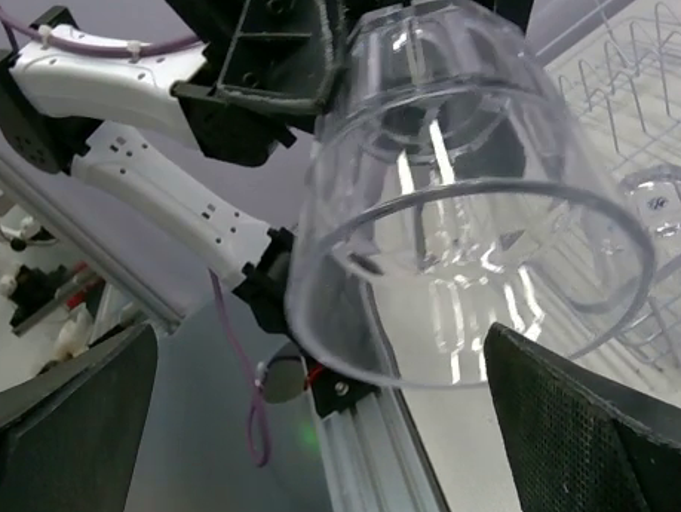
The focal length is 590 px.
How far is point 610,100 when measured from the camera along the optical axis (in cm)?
66.5

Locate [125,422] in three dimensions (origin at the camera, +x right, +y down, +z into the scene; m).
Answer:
(-0.047, 0.036, 0.125)

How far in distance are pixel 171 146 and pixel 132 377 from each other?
2.403ft

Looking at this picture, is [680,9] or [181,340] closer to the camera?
[680,9]

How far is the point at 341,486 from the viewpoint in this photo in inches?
20.38

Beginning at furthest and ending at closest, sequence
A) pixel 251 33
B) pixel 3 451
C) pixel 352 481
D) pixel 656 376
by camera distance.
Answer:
pixel 352 481 > pixel 656 376 > pixel 251 33 > pixel 3 451

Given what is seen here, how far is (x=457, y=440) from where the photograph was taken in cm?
48.7

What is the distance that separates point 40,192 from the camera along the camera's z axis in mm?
772

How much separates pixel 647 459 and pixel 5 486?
0.086 metres

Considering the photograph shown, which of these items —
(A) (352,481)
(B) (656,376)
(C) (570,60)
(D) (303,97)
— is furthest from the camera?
(C) (570,60)

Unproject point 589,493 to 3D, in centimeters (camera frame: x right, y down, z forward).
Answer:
(3.9, 3.7, 9.3)

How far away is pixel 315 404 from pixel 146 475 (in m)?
0.269

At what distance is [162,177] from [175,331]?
0.441m

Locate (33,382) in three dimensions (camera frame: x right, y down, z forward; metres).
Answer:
(-0.056, 0.023, 0.104)

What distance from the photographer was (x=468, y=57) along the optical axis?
0.151 meters

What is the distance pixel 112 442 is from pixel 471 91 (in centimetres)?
11.2

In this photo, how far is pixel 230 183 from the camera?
86.1 centimetres

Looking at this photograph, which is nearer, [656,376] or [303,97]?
[303,97]

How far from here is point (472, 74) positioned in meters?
0.143

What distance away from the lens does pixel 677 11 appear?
706 millimetres

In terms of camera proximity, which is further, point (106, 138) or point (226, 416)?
point (226, 416)

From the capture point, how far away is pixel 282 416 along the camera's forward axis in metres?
0.633

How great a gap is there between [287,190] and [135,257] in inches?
9.70
